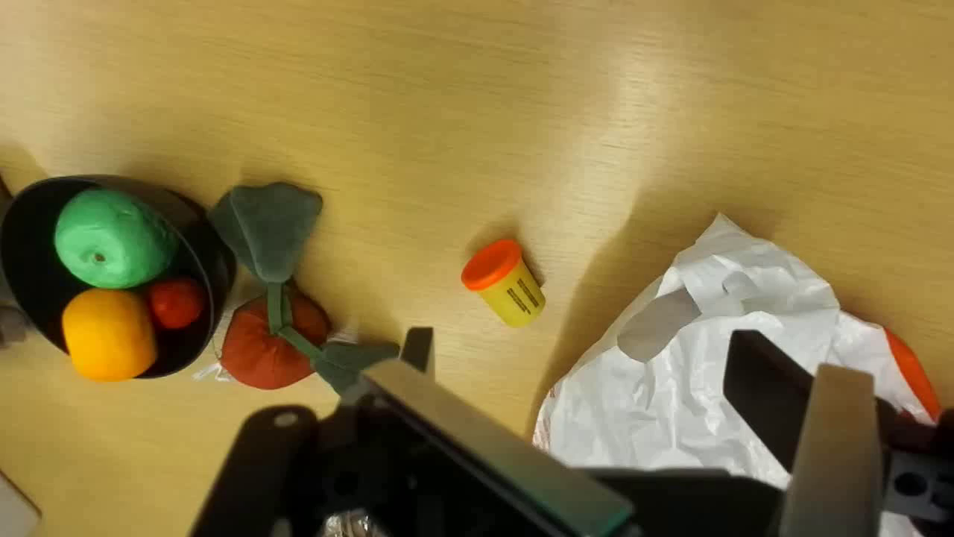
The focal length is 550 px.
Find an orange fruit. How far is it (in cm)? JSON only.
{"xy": [109, 336], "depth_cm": 41.0}
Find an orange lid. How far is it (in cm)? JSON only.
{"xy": [491, 264], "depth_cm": 41.0}
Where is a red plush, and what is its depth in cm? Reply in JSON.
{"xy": [271, 339], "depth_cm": 42.6}
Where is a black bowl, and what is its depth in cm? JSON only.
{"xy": [213, 286], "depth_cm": 42.6}
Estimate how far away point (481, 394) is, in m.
0.499
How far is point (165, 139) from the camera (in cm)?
43.0
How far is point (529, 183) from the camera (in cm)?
41.0
